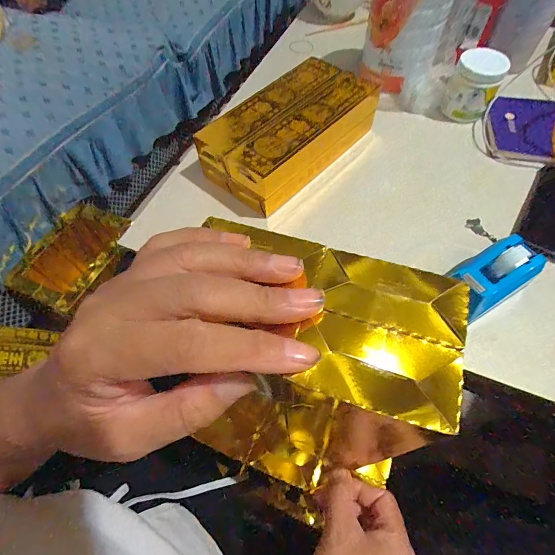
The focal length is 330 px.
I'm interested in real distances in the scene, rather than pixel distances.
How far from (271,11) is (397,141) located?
4.889ft

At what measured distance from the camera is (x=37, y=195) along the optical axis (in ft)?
2.67

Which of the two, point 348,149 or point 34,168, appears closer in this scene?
point 348,149

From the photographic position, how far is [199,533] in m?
0.32

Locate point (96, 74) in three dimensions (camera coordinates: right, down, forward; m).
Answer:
(-0.494, -0.555, 0.914)

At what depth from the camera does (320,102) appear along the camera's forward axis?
19.60 inches

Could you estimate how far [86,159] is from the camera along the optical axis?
885 mm

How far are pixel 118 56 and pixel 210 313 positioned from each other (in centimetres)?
122.1

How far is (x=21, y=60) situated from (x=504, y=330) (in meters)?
1.19

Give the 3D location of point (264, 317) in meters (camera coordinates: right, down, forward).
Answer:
(-0.006, 0.016, 0.137)

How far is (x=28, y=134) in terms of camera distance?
775mm

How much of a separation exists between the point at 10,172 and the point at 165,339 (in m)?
0.88

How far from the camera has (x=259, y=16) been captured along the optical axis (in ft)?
4.99

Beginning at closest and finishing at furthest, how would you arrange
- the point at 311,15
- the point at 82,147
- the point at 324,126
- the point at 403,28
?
the point at 324,126 → the point at 403,28 → the point at 311,15 → the point at 82,147

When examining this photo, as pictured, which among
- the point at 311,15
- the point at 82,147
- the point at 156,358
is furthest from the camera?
the point at 82,147

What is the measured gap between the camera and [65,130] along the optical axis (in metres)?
0.79

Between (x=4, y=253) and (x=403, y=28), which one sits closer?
(x=403, y=28)

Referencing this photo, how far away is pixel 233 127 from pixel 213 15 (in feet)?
3.55

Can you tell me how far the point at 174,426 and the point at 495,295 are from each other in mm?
362

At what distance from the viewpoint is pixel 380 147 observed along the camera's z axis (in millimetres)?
537

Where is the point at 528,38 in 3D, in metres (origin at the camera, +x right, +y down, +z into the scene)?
(0.446, -0.425, 0.594)

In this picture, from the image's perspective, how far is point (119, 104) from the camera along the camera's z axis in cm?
94.2

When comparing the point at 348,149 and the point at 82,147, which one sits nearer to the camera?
the point at 348,149
